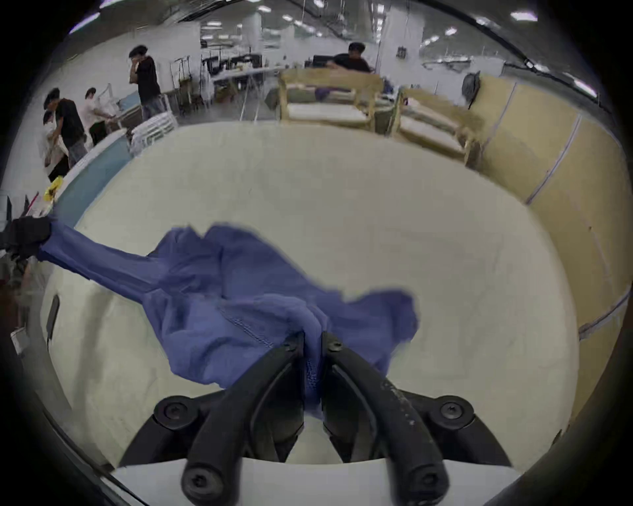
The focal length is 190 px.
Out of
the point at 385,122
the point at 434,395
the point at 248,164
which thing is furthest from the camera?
the point at 385,122

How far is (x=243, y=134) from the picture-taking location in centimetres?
48.7

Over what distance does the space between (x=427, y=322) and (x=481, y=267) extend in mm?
174

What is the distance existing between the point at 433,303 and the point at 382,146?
1.457ft

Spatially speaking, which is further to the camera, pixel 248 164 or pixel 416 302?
pixel 248 164

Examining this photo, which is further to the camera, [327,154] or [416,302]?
[327,154]

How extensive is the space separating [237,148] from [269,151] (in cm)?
10.8

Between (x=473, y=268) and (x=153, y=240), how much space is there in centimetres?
57.2

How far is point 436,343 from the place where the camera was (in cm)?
18.4

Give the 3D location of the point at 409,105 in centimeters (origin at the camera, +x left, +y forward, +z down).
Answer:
(-75.5, 107.4, -119.7)

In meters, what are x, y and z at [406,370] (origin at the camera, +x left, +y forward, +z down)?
(-0.098, 0.164, 0.128)

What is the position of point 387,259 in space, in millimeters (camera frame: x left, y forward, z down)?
(-95, 240, 8)

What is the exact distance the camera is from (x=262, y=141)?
44.9cm

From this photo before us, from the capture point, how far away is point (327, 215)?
28.2 centimetres

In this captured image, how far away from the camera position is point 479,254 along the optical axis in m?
0.261

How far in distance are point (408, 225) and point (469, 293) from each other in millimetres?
148

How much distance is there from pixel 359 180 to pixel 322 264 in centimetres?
20.5

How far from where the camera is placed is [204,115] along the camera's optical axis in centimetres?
247.6

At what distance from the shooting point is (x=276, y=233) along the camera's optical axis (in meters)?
0.257

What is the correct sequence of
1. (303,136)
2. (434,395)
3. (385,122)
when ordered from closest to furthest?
(434,395)
(303,136)
(385,122)

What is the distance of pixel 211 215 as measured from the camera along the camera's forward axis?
0.945 feet

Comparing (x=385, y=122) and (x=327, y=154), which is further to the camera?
(x=385, y=122)

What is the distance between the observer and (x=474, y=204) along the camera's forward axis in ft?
1.137
